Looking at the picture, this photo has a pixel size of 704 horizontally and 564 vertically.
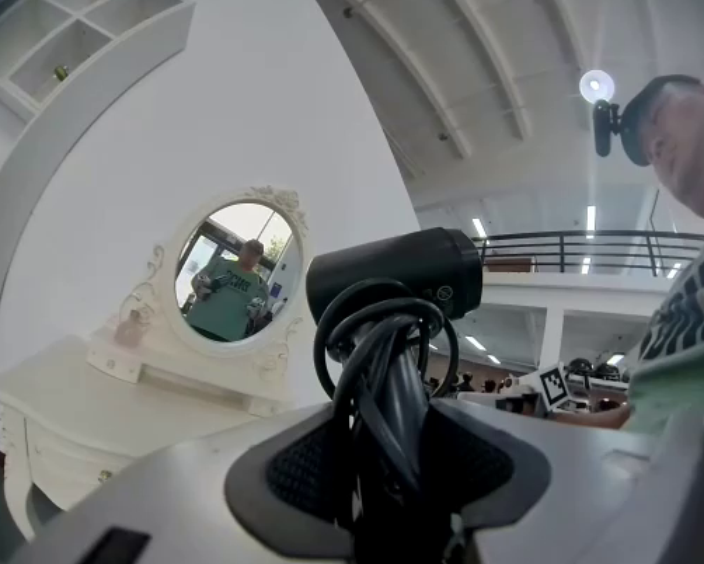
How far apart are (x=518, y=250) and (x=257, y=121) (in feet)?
12.590

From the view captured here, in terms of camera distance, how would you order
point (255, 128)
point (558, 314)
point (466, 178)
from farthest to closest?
1. point (466, 178)
2. point (558, 314)
3. point (255, 128)

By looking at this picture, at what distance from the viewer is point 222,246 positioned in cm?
77.1

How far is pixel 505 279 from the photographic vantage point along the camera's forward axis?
2608mm

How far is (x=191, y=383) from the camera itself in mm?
623

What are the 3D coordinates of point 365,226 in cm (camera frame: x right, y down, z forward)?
(7.2, -31.3, 117.6)

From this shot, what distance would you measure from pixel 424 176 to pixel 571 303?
476.1cm

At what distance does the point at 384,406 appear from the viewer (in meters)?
0.083

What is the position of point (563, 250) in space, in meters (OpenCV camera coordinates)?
(3.065, -0.536, 2.221)

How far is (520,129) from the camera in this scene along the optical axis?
3160mm

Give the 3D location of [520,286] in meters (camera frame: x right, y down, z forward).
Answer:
(2.337, 0.034, 2.399)

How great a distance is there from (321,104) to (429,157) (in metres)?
4.934

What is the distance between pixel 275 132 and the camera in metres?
0.836

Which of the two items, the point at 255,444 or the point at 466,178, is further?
the point at 466,178

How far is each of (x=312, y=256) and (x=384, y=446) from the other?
915 mm

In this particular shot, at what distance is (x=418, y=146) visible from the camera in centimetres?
474.5

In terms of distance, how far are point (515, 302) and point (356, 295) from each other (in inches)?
124.95

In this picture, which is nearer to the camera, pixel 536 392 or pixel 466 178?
pixel 536 392

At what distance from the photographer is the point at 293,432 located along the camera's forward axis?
62 millimetres

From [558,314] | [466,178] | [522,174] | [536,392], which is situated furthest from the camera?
[466,178]

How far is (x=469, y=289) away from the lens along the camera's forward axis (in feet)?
0.346

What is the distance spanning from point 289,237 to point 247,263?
21.2 cm
